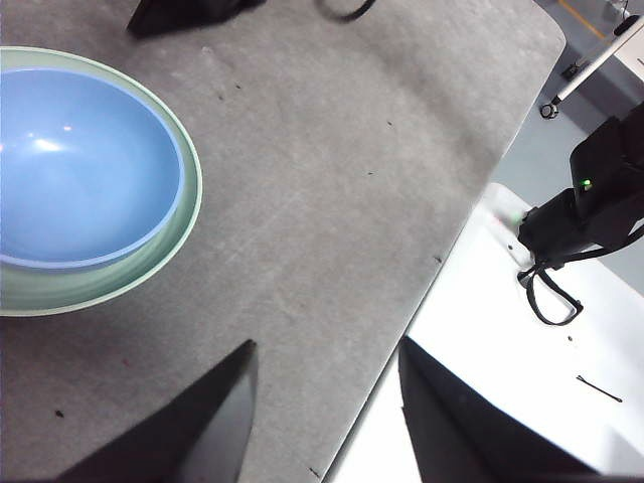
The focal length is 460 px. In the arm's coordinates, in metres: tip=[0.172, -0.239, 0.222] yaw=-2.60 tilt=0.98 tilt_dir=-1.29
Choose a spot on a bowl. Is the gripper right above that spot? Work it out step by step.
Bowl: at (81, 165)
Spot straight below the gripper: (215, 459)
Error right in the image ≈ -0.119 m
Error up in the image ≈ 0.176 m
Image right, in the arm's axes = (cos(yaw), sin(yaw)) = (cos(-2.60), sin(-2.60)) = (-0.857, -0.516)
Image up, in the arm's axes = (-sin(yaw), cos(yaw)) = (0.516, -0.857)
Move = error right × image right + error up × image up = -0.119 × (-0.857, -0.516) + 0.176 × (0.516, -0.857) = (0.193, -0.089) m
Goal = tip + move = (0.172, -0.239) + (0.193, -0.089) = (0.365, -0.328) m
Distance to move = √(0.193² + (-0.089)²) = 0.213 m
Lined up (within 0.02 m)? 0.213 ≥ 0.02, so no
